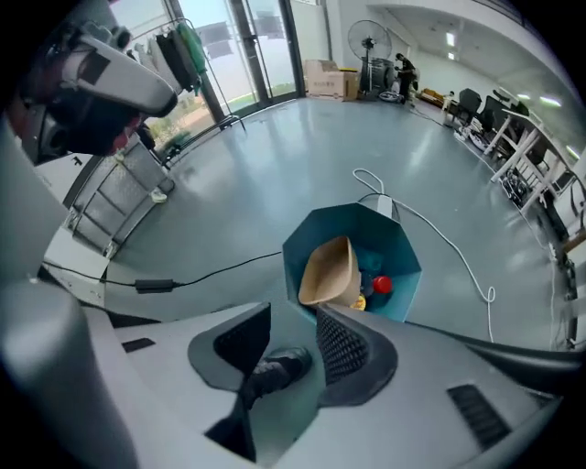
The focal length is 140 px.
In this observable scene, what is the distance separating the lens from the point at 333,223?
277 millimetres

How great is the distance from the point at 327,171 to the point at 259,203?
1.370ft

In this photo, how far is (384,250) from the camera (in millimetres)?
264

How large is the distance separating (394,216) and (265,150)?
982mm

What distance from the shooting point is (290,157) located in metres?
0.861

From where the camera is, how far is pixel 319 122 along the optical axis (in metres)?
1.142

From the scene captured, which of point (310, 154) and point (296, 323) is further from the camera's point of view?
point (310, 154)

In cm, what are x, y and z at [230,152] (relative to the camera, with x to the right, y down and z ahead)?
(-58.0, -76.0, 107.7)

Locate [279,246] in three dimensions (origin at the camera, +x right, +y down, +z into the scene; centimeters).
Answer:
(-5.9, 4.3, 55.5)

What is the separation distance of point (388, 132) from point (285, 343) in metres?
1.657

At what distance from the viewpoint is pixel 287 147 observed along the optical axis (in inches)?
37.07

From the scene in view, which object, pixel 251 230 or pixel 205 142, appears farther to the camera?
pixel 205 142

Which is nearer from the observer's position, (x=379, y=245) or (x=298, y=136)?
(x=379, y=245)

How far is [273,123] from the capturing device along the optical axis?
1.300 metres

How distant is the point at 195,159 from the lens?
47.03 inches

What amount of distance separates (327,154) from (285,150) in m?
0.312

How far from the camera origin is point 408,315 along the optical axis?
0.367 m
